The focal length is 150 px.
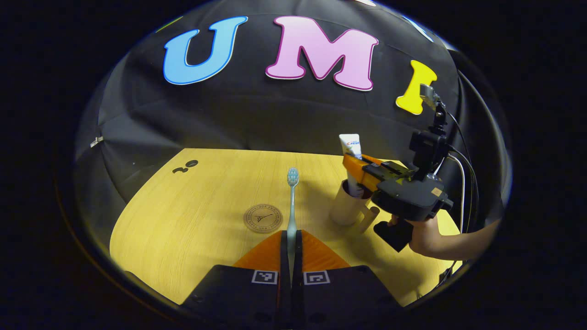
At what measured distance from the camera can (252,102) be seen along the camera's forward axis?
41.7 centimetres

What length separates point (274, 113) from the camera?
0.455 meters

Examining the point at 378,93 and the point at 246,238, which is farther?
the point at 378,93

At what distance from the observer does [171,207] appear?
28.4 centimetres

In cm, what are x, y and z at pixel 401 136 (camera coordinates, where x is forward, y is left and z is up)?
(50.0, -48.0, 16.0)

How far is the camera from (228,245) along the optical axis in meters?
0.241

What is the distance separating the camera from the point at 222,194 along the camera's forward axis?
1.199 ft

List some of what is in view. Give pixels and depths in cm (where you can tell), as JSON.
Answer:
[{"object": "tube", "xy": [351, 147], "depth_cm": 24.8}, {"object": "toothbrush", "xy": [292, 201]}, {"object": "table", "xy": [193, 215], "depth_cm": 28.5}, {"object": "coaster", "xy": [262, 218], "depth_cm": 31.5}, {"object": "mug", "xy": [345, 208], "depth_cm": 28.2}]

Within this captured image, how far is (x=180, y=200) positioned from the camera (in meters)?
0.312

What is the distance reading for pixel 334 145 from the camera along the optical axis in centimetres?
55.4

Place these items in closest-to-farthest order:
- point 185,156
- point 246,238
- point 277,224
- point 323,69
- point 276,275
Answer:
point 276,275 → point 246,238 → point 277,224 → point 323,69 → point 185,156

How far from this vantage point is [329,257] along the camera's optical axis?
0.290 ft

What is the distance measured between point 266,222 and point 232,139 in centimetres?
38.3

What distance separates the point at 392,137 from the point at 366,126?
0.152m

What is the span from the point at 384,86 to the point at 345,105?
184 millimetres

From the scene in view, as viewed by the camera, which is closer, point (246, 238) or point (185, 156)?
point (246, 238)

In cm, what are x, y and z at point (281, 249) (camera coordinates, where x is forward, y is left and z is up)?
(10.2, 0.8, -7.4)
